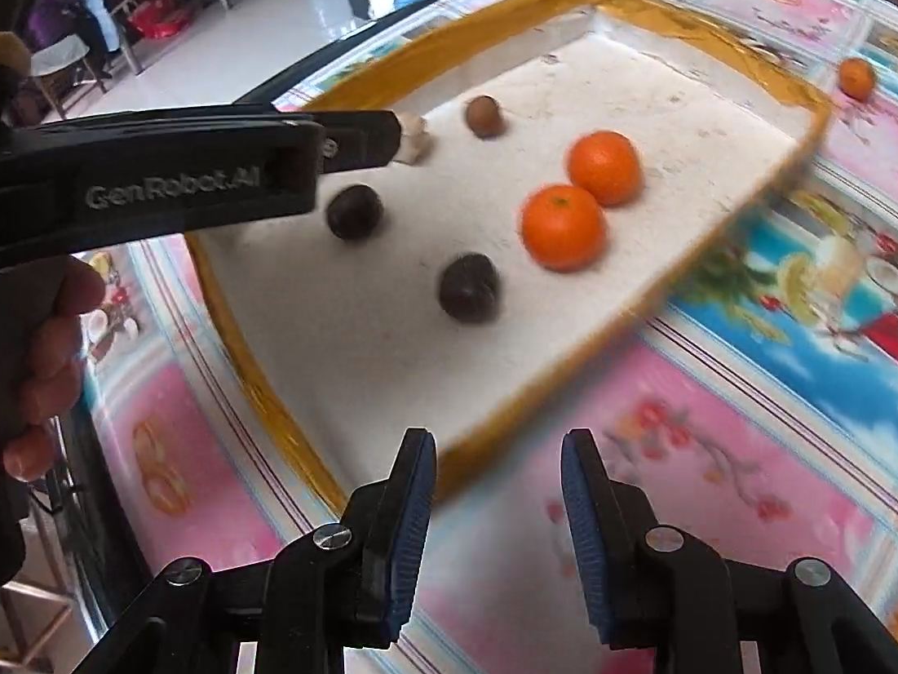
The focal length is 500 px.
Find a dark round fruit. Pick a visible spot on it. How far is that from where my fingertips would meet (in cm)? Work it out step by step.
Where the fingertips would meet: at (497, 451), depth ~ 12.9 cm
Dark round fruit: at (467, 286), depth ~ 18.6 cm
Ahead = object depth - fingertip depth = 18.6 - 12.9 = 5.7 cm
Right of the fingertips ~ -1.1 cm
Down from the fingertips ~ -4.7 cm
Straight-line distance = sqrt(ahead**2 + right**2 + down**2) = sqrt(5.7**2 + (-1.1)**2 + (-4.7)**2) = 7.5 cm
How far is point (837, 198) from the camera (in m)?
0.214
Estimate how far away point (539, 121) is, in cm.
26.4
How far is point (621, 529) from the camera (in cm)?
8.1
